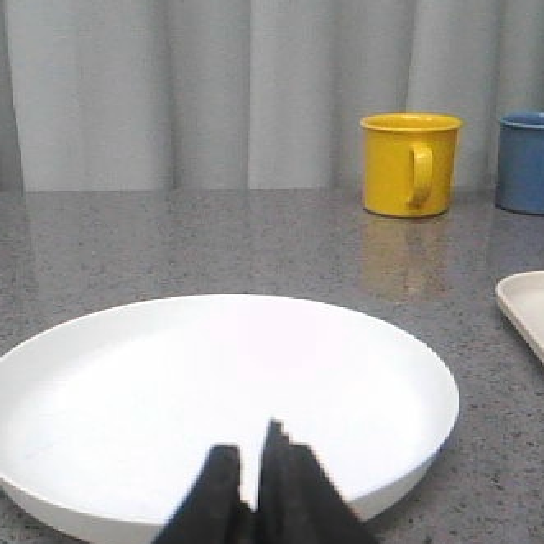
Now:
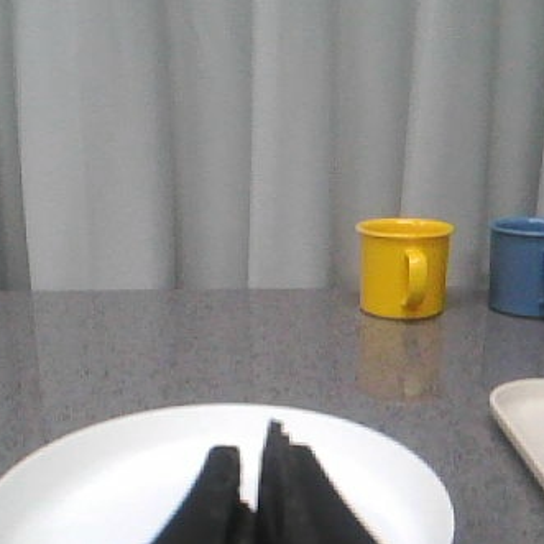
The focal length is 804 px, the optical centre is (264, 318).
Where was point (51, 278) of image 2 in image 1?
[45, 179]
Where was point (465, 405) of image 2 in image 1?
[470, 296]
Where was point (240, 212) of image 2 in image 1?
[239, 109]
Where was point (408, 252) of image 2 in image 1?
[414, 147]
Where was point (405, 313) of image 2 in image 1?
[409, 210]
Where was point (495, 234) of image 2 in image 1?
[504, 128]
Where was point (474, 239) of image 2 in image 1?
[481, 136]
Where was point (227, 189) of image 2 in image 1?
[226, 84]
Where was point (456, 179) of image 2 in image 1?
[464, 73]
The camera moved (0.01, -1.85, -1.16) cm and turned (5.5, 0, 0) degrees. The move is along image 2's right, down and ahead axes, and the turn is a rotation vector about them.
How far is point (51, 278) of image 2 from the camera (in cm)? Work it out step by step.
Match in image 1: (45, 179)
Lens distortion: small
With the camera's turn undone = (45, 179) rotated by (-5.5, 0, 0) degrees = (48, 257)
Shift in y = 257 - 278 = -21 px
Pixels from centre = 257 - 318 = -61 px
Depth = (focal length · move down - pixels from centre · move ahead) / shift = (804 · (-1.85) - (-61) · (-1.16)) / (-21) = (-1487.4 - 70.76) / (-21) = -1558.16 / (-21) = 74.2 cm
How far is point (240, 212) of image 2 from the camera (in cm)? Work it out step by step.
Match in image 1: (239, 109)
Lens distortion: small
With the camera's turn undone = (239, 109) rotated by (-5.5, 0, 0) degrees = (239, 190)
Shift in y = 190 - 212 = -22 px
Pixels from centre = 190 - 318 = -128 px
Depth = (focal length · move down - pixels from centre · move ahead) / shift = (804 · (-1.85) - (-128) · (-1.16)) / (-22) = (-1487.4 - 148.48) / (-22) = -1635.88 / (-22) = 74.4 cm
